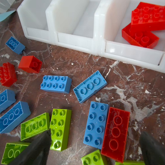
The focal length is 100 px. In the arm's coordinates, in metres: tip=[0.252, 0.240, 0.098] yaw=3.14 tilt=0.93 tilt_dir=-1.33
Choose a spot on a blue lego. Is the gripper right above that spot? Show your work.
Blue lego: pixel (96, 124)
Going straight down, the gripper lands at: (106, 132)
Offset right in the image ~ -0.017 m
Offset up in the image ~ 0.011 m
Image right, in the arm's axes = (cos(yaw), sin(yaw)) = (cos(3.14), sin(3.14)) = (-1.000, 0.002)
Image up, in the arm's axes = (-sin(yaw), cos(yaw)) = (-0.002, -1.000)
Move = offset right * image right + offset up * image up = -0.017 * (-1.000, 0.002) + 0.011 * (-0.002, -1.000) = (0.017, -0.011) m
New position = tip + move = (0.252, 0.240) + (0.017, -0.011) = (0.269, 0.229) m
Length of the move = sqrt(0.017**2 + (-0.011)**2) = 0.02025 m
Lined up (within 0.02 m)? 0.02025 >= 0.02, so no
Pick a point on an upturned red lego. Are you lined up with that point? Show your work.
Upturned red lego: pixel (115, 133)
Going straight down, the gripper lands at: (106, 132)
Offset right in the image ~ 0.013 m
Offset up in the image ~ -0.002 m
Image right, in the arm's axes = (cos(yaw), sin(yaw)) = (cos(3.14), sin(3.14)) = (-1.000, 0.002)
Image up, in the arm's axes = (-sin(yaw), cos(yaw)) = (-0.002, -1.000)
Move = offset right * image right + offset up * image up = 0.013 * (-1.000, 0.002) + (-0.002) * (-0.002, -1.000) = (-0.013, 0.002) m
New position = tip + move = (0.252, 0.240) + (-0.013, 0.002) = (0.239, 0.242) m
Length of the move = sqrt((-0.013)**2 + 0.002**2) = 0.013 m
Lined up (within 0.02 m)? 0.013 < 0.02, so yes
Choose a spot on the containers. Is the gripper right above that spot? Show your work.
Containers: pixel (132, 54)
Going straight down, the gripper lands at: (106, 132)
Offset right in the image ~ 0.054 m
Offset up in the image ~ 0.108 m
Image right, in the arm's axes = (cos(yaw), sin(yaw)) = (cos(3.14), sin(3.14)) = (-1.000, 0.002)
Image up, in the arm's axes = (-sin(yaw), cos(yaw)) = (-0.002, -1.000)
Move = offset right * image right + offset up * image up = 0.054 * (-1.000, 0.002) + 0.108 * (-0.002, -1.000) = (-0.054, -0.108) m
New position = tip + move = (0.252, 0.240) + (-0.054, -0.108) = (0.198, 0.132) m
Length of the move = sqrt((-0.054)**2 + (-0.108)**2) = 0.121 m
Lined up (within 0.02 m)? 0.121 >= 0.02, so no
